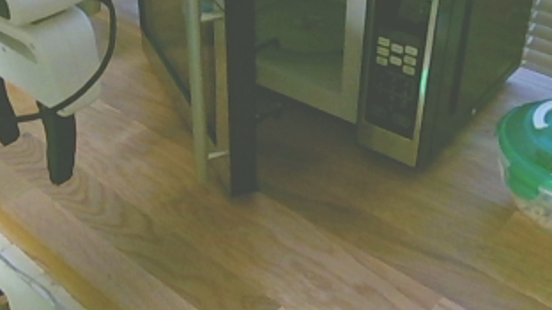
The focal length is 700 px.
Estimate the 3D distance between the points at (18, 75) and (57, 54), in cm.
7.0
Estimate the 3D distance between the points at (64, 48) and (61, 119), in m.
0.09
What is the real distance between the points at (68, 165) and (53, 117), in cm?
6.3
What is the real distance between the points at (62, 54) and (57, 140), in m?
0.11
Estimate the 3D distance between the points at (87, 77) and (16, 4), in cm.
7.8
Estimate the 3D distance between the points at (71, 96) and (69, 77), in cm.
1.6
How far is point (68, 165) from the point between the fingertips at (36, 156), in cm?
5.1
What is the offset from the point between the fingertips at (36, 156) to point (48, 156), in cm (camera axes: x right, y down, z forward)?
2.6, -0.5, -4.7
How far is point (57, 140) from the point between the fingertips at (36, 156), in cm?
7.3
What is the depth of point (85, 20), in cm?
52.8
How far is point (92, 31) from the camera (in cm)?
53.2
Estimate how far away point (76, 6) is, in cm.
53.1
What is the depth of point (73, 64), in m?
0.52
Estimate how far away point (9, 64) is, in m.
0.57
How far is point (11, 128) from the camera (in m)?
0.67
